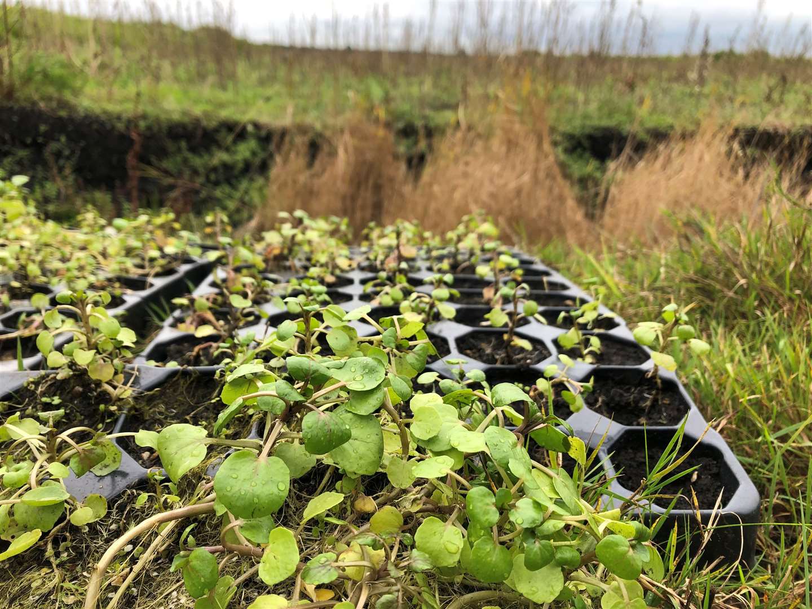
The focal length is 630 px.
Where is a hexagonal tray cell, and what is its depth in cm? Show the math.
Position in the image: (696, 481)
Endpoints: (607, 448), (736, 488)
Size in pixels = sqrt((736 - 607)**2 + (488 - 448)**2) = 135 px
Physical size ~ 4.8 cm
Depth = focal length * physical size / size in pixels = 630 * 4.8 / 135 = 22.4 cm
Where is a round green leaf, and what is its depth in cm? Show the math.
Position in the image: (252, 484)
Endpoints: (214, 482), (289, 486)
Size in pixels = sqrt((289 - 214)**2 + (486 - 482)**2) = 75 px
Physical size ~ 1.7 cm
Depth = focal length * physical size / size in pixels = 630 * 1.7 / 75 = 14.3 cm
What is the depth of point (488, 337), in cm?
31.3
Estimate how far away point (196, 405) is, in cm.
23.7
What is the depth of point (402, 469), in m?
0.17
